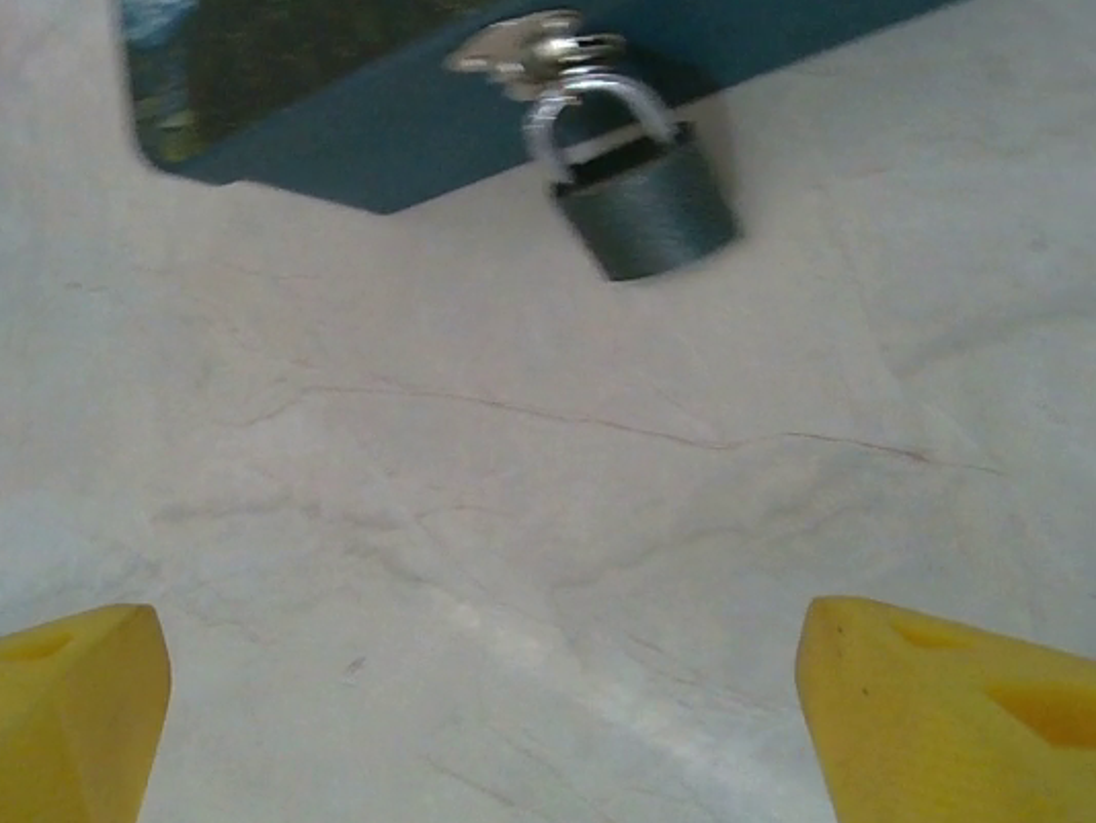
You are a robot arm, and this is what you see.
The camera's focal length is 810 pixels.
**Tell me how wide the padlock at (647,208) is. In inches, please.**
1.2 in.

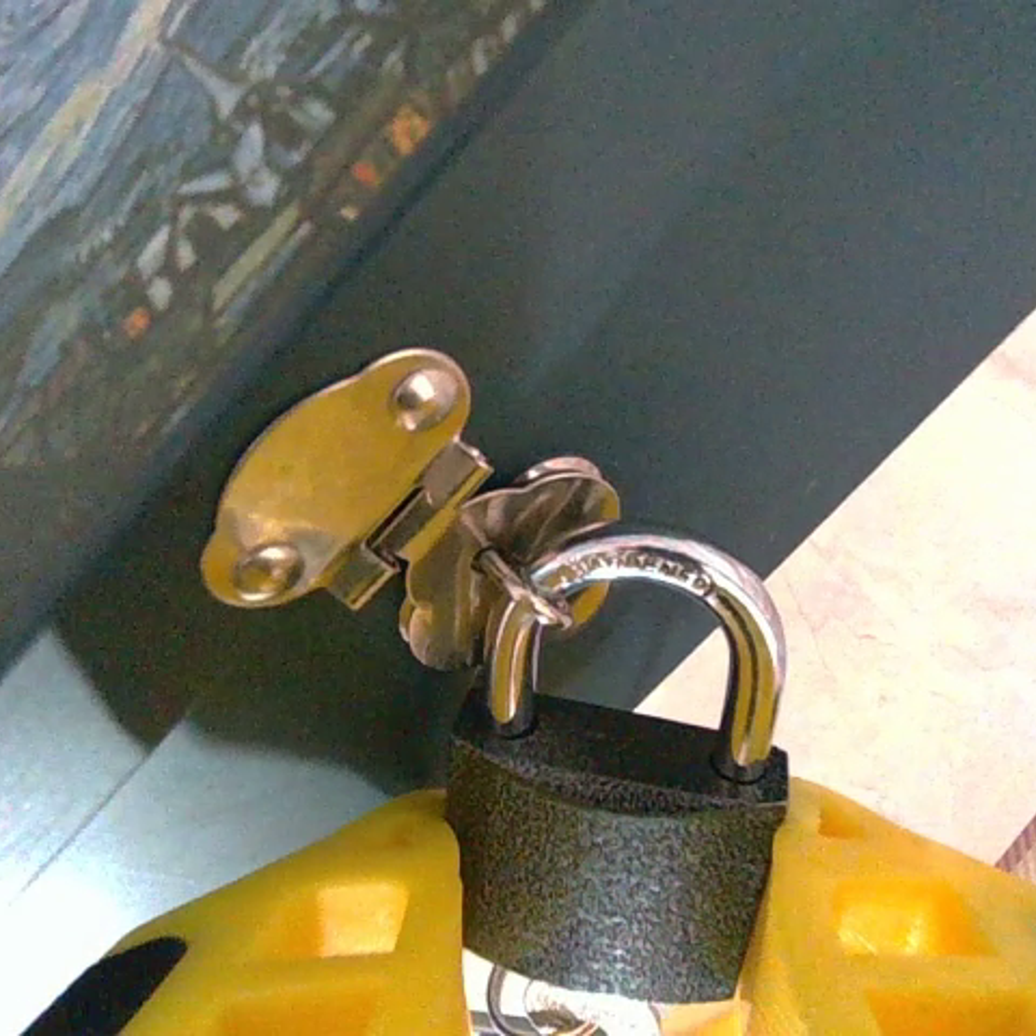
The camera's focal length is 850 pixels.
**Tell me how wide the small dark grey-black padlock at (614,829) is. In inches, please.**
1.2 in.

